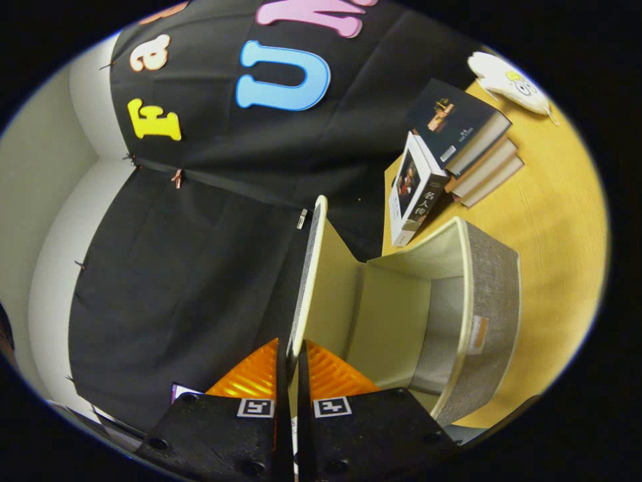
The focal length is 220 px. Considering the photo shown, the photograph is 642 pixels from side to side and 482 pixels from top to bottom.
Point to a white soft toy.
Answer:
(511, 80)

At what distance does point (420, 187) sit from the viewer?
379mm

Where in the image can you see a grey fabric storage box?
[491, 294]

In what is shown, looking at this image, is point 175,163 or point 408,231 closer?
point 408,231

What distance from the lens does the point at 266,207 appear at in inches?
41.60

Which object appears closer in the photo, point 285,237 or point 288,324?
point 288,324

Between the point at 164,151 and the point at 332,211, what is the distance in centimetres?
97.3

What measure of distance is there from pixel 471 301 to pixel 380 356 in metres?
0.22

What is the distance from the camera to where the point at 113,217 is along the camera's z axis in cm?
77.3

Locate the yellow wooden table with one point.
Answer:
[562, 221]

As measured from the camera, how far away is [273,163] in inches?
35.02

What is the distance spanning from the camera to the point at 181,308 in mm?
754

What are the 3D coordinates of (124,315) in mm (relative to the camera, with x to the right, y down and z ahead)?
(-875, 384, 636)

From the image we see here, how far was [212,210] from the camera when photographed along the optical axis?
0.97 metres

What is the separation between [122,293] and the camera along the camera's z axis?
66.9 centimetres

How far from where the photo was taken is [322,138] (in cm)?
74.7

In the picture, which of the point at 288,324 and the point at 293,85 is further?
the point at 288,324

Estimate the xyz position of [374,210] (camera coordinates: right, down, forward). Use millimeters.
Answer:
(260, -169, 1037)

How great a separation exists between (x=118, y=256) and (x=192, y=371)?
72.2cm

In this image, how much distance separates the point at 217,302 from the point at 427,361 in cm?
81.7
